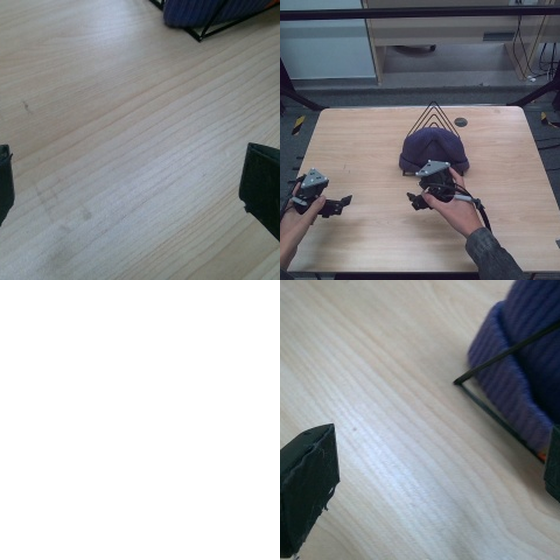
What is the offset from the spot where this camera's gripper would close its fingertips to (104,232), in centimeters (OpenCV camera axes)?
(-1.4, 5.1, 4.4)

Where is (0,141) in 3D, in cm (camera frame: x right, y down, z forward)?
(-10.5, 0.1, 17.7)

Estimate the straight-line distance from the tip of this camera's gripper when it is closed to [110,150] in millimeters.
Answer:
75

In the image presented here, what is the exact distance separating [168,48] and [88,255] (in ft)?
0.648

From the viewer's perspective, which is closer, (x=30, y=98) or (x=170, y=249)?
(x=170, y=249)

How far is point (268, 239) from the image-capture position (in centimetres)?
17.2

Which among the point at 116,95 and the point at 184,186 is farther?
the point at 116,95

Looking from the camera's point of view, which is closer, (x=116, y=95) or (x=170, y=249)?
(x=170, y=249)

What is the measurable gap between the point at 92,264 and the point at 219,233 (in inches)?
3.22

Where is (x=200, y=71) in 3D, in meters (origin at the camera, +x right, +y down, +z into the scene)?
(0.053, -0.062, 0.242)

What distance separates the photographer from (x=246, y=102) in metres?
0.230

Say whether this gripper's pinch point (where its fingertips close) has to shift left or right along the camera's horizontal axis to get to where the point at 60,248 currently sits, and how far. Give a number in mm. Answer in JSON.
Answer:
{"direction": "left", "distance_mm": 40}

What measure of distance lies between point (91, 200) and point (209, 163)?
8.9 centimetres

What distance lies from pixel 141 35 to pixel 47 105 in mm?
124

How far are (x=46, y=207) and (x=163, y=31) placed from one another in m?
0.205

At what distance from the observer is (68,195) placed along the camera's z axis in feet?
0.543

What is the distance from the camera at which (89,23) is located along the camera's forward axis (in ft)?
0.845

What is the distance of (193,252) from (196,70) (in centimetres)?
15.6

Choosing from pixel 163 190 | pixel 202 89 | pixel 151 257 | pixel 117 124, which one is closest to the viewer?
pixel 151 257

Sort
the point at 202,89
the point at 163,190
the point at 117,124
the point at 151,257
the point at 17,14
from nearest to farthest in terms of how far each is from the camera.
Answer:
1. the point at 151,257
2. the point at 163,190
3. the point at 117,124
4. the point at 202,89
5. the point at 17,14

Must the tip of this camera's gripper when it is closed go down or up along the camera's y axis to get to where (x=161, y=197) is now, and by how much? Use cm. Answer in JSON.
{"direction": "down", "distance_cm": 3.1}

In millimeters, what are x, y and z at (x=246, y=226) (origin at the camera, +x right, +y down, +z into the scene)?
(67, 56, 174)

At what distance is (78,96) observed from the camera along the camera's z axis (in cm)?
20.9

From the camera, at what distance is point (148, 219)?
0.166 metres

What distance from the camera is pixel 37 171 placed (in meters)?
0.170

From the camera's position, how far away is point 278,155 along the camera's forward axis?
8.8cm

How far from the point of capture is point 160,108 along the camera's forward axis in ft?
0.703
